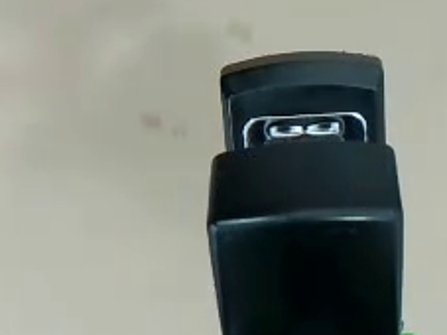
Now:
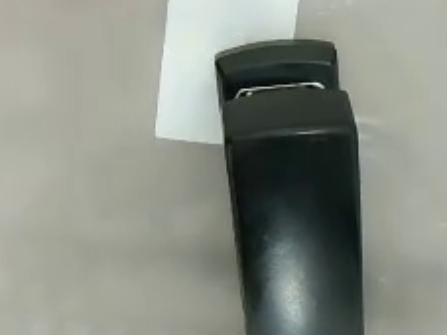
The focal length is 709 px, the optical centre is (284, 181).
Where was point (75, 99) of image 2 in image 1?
out of view
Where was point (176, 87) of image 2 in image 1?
out of view
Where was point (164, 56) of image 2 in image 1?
out of view
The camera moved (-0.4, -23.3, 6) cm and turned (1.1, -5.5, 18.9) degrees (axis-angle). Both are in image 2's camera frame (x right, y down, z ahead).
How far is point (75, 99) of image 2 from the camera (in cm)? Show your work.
Match in image 1: out of view, so can't triangulate
Estimated depth ≈ 19.4 cm
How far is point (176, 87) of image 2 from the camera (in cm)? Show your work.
Match in image 1: out of view, so can't triangulate
Estimated depth ≈ 19.6 cm
